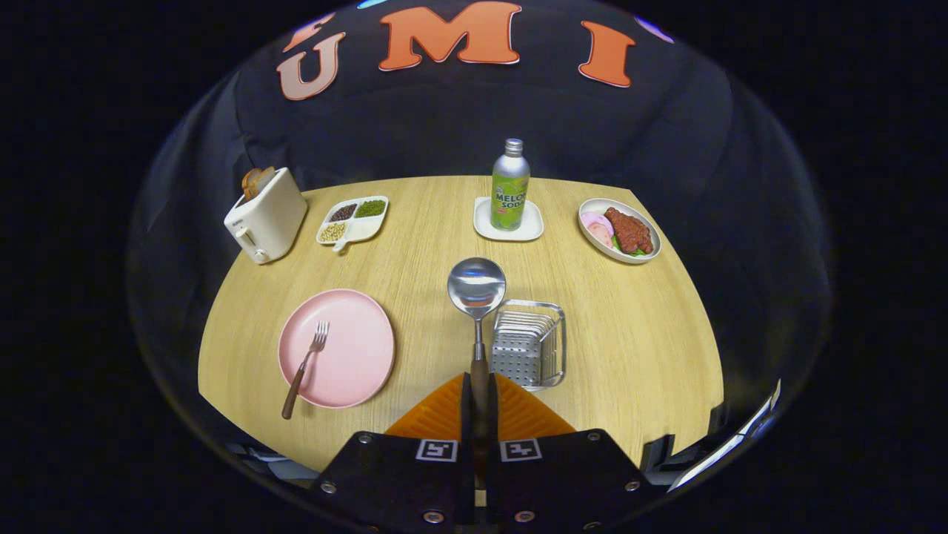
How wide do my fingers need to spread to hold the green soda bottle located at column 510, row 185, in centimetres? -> around 5.8 centimetres
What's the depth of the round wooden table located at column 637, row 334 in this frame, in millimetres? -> around 311 millimetres
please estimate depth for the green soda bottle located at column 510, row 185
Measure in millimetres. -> around 348 millimetres
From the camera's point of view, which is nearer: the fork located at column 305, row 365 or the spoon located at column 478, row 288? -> the spoon
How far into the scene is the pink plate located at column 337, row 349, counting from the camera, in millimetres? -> around 299 millimetres
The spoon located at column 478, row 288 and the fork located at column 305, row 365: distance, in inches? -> around 11.4 inches
